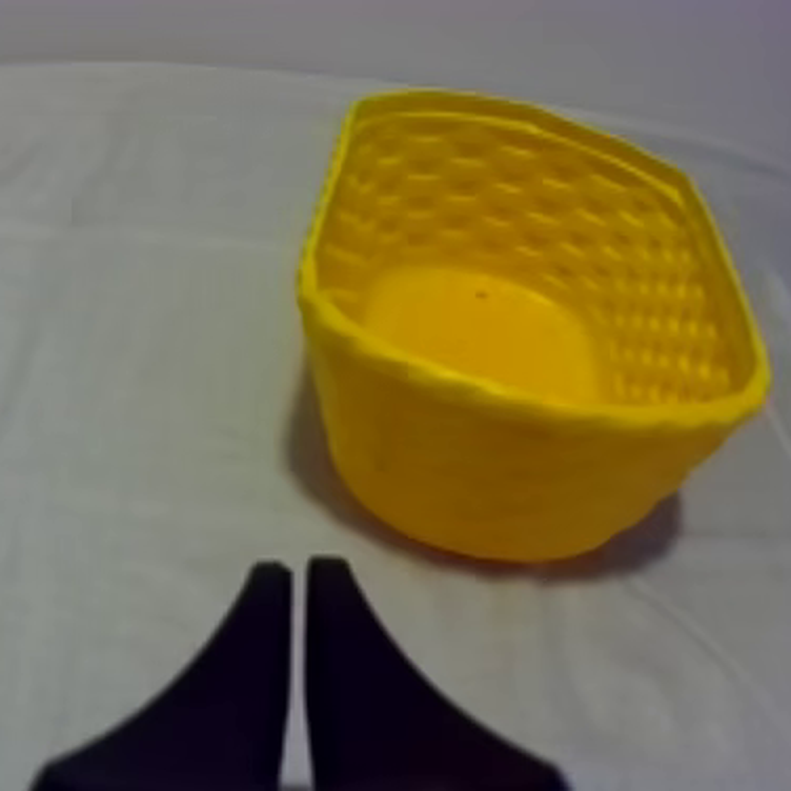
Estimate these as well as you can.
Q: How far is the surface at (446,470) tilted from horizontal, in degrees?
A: Approx. 83 deg
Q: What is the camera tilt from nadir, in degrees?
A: Approx. 46 deg
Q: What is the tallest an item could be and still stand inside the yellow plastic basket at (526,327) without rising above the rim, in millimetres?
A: Approx. 100mm
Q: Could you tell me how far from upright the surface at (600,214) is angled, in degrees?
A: Approx. 9 deg
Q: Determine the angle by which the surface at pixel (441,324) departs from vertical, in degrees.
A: Approx. 89 deg
